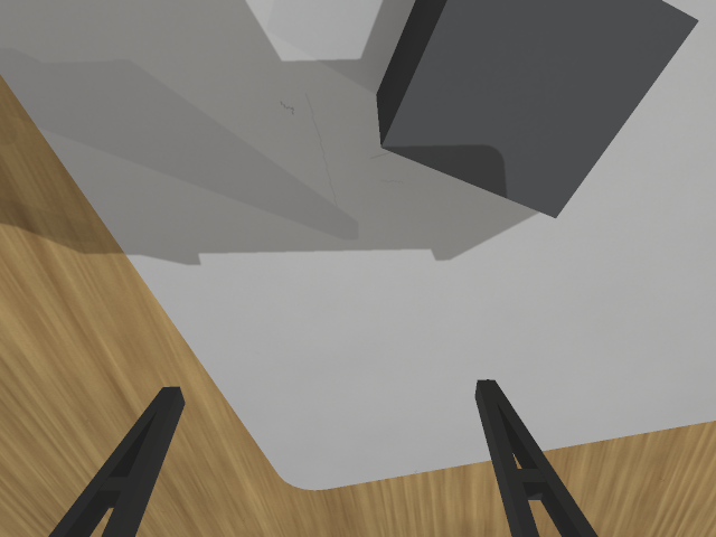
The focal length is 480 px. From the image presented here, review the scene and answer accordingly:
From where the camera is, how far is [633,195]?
0.14 metres

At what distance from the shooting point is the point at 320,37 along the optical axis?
113 mm

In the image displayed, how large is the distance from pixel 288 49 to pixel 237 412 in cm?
13.6

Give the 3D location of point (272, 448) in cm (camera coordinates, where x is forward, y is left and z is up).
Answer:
(20.1, 3.6, -7.6)

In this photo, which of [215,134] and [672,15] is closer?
[672,15]

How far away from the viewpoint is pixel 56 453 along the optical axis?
0.677 ft

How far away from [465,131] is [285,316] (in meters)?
0.10

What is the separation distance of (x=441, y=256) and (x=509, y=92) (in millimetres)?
70

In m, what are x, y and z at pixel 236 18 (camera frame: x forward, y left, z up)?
(0.111, 0.028, 0.058)

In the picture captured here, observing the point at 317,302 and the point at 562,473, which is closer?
the point at 317,302

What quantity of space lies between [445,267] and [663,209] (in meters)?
0.06

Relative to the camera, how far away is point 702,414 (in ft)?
0.61

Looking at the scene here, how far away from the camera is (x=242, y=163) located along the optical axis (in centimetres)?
13.1

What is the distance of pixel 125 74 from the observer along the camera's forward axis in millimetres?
118

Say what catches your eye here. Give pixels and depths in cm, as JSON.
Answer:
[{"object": "cube", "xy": [523, 88], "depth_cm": 8.2}]

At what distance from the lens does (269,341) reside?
0.17 metres

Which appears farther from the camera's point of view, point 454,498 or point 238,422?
point 454,498

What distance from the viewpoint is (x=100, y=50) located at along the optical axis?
11.5cm
